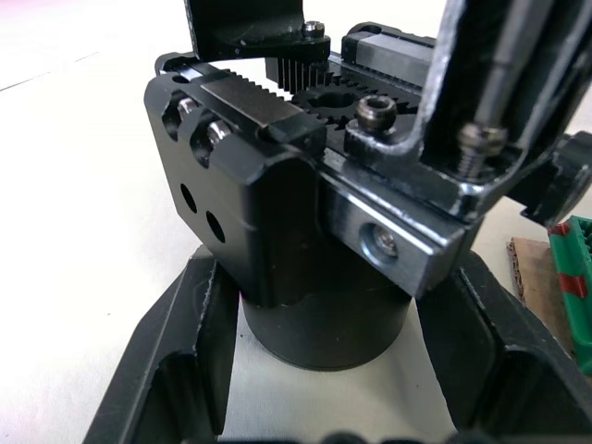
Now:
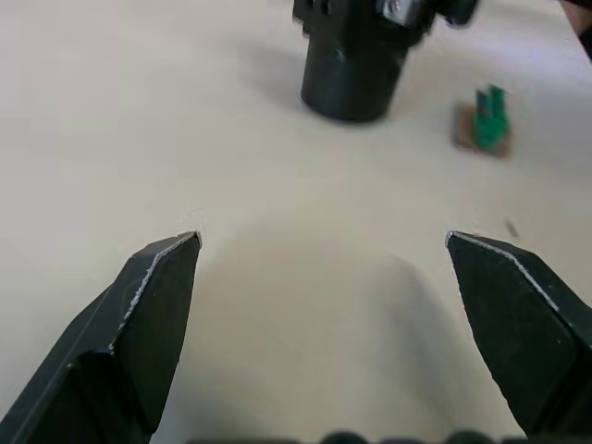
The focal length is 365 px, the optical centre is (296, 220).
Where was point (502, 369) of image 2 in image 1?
on the gripper
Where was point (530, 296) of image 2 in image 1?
on the gripper
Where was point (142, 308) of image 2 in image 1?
on the gripper
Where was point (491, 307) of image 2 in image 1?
on the gripper
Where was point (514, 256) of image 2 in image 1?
on the gripper
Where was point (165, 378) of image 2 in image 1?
on the gripper
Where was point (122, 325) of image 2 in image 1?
on the gripper
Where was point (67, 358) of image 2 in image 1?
on the gripper
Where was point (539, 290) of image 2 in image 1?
on the gripper
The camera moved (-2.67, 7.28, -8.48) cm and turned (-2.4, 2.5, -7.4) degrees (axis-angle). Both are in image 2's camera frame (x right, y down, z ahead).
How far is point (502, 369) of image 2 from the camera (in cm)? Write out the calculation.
Same point in image 1: it moves with the camera, so can't triangulate
Estimated depth ≈ 7.4 cm
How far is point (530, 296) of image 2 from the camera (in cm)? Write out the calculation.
Same point in image 1: it moves with the camera, so can't triangulate
Estimated depth ≈ 6.8 cm
